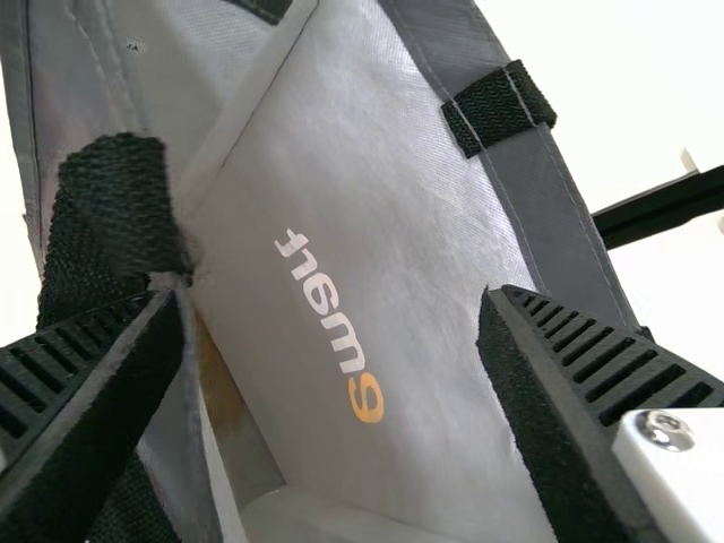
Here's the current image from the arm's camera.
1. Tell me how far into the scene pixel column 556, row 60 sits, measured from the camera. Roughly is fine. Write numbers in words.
Four hundred forty millimetres
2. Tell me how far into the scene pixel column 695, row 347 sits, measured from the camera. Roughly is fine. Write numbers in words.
Four hundred forty-five millimetres
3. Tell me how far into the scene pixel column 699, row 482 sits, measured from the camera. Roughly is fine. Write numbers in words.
Fifty-four millimetres
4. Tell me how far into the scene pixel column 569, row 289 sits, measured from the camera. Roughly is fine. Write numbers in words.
One hundred seventy-six millimetres
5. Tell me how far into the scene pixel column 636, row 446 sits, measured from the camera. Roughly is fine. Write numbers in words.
Sixty millimetres
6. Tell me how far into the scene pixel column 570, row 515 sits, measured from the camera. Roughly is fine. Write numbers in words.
Sixty-nine millimetres
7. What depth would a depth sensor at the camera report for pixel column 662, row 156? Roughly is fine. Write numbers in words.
Four hundred one millimetres
